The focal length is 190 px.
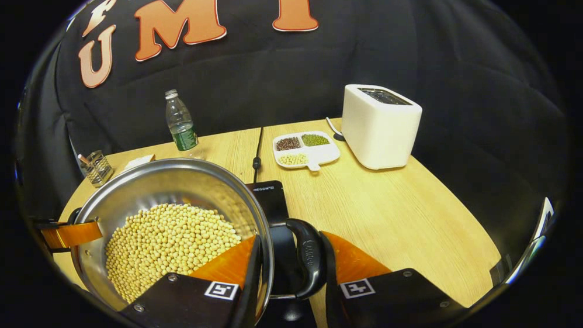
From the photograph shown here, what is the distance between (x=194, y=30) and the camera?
1.317ft

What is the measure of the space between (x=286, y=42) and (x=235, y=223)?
24.05 inches

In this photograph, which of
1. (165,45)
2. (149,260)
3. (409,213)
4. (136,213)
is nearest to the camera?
(149,260)

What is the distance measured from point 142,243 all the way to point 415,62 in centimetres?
101.7

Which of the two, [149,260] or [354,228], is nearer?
[149,260]

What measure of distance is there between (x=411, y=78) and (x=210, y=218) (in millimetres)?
877

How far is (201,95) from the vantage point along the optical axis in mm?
567

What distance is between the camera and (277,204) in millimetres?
267

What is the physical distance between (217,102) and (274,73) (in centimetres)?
23.4

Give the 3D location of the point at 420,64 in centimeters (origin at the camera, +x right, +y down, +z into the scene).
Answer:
(55.6, -46.5, 53.8)

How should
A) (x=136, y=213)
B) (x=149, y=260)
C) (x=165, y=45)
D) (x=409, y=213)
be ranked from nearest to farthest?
1. (x=149, y=260)
2. (x=136, y=213)
3. (x=409, y=213)
4. (x=165, y=45)

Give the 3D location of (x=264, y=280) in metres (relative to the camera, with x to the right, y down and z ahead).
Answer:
(-0.017, 0.088, 0.100)

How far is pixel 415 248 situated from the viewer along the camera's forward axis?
0.212 m

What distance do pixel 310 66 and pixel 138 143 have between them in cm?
80.5

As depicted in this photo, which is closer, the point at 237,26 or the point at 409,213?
the point at 409,213

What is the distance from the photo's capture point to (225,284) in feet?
0.231

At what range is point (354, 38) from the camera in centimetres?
49.7

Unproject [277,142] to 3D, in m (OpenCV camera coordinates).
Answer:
(-0.039, -0.066, 0.501)

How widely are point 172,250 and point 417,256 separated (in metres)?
0.331

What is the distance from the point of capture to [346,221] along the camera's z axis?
281 mm

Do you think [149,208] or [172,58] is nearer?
[149,208]

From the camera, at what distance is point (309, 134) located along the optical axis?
51.8 cm

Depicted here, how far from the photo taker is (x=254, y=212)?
0.510 ft
